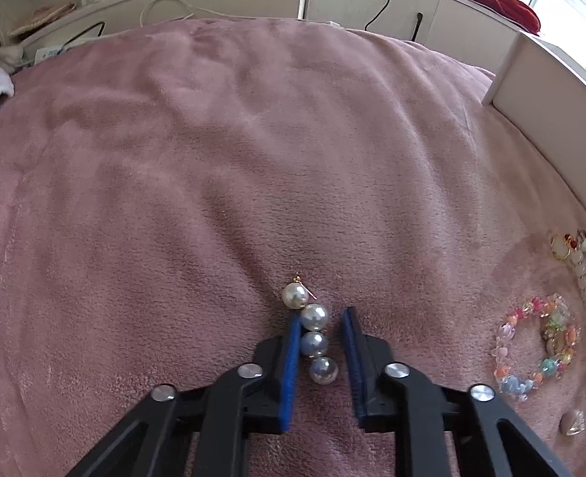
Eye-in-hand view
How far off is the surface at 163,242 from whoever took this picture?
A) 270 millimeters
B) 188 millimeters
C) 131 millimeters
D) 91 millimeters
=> C
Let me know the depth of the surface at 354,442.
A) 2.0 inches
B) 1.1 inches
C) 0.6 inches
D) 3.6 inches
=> D
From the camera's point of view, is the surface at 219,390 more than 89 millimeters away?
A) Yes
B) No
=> B
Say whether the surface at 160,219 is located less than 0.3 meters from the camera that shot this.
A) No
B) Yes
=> B
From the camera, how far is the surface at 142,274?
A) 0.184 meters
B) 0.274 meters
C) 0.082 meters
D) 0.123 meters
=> D
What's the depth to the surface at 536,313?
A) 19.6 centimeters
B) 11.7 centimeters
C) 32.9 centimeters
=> B
